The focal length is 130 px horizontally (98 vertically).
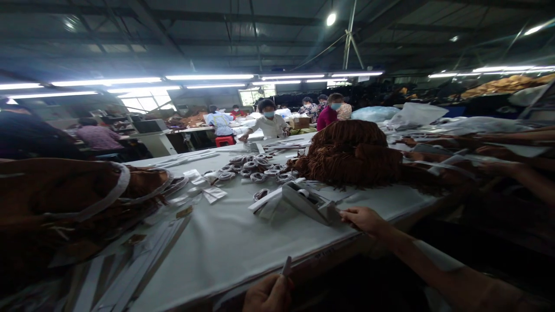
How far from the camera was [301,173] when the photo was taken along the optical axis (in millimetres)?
768

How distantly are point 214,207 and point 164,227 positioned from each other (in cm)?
18.5

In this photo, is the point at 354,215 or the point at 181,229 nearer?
the point at 354,215

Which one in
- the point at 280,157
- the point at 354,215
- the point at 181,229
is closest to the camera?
the point at 354,215

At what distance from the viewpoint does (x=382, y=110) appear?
9.873 ft

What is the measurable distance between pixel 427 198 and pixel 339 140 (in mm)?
452

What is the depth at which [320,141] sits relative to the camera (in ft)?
2.490

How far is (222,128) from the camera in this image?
3.012 meters

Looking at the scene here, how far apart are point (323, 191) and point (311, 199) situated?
0.534 ft

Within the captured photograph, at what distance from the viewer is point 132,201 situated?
1.730 ft

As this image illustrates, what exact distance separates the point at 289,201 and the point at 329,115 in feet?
6.165

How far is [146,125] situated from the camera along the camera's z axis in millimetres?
1951

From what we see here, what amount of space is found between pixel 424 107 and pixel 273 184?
1.929 m

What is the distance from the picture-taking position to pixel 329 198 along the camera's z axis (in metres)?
0.559

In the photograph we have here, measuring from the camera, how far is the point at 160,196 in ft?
2.056

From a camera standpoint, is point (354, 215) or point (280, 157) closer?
point (354, 215)

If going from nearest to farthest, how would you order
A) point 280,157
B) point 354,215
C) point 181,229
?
1. point 354,215
2. point 181,229
3. point 280,157

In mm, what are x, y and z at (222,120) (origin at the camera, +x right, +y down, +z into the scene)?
(-1078, -986, 2781)

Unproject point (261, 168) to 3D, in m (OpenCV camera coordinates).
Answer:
(-0.081, 0.098, 0.801)

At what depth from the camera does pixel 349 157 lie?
58.4 cm

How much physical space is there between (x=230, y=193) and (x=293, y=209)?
0.326 m

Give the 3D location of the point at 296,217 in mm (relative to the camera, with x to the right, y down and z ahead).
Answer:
(77, 290, 483)
